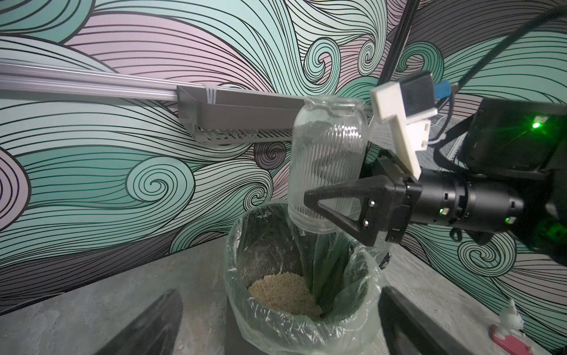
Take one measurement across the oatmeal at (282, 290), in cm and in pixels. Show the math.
Physical size: about 13.3 cm
Endpoints: (252, 283), (314, 299)
Apparent size = sqrt((314 - 252)^2 + (299 - 283)^2) = 64 px
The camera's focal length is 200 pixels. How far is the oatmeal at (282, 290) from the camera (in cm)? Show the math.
Depth = focal length * physical size / apparent size = 200 * 13.3 / 64 = 41.6 cm
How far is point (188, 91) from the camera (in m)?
0.368
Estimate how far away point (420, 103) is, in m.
0.181
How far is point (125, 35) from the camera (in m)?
0.313
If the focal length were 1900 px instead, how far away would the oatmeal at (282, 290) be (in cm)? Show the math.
Depth = focal length * physical size / apparent size = 1900 * 13.3 / 64 = 394.8 cm
